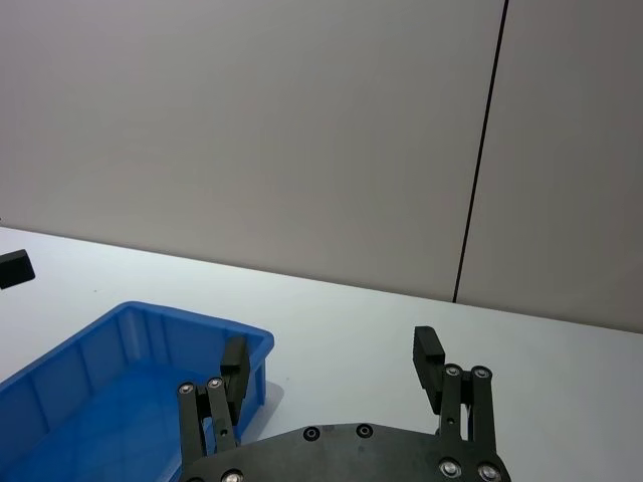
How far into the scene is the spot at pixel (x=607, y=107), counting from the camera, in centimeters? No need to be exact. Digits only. 43
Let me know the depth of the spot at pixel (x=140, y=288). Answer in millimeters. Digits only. 584
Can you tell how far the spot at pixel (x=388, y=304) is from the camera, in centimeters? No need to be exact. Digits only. 56
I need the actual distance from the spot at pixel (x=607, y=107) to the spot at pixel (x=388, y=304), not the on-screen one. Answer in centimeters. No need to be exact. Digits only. 34
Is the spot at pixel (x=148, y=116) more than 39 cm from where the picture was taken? yes
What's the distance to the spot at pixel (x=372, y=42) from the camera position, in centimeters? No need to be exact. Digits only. 48
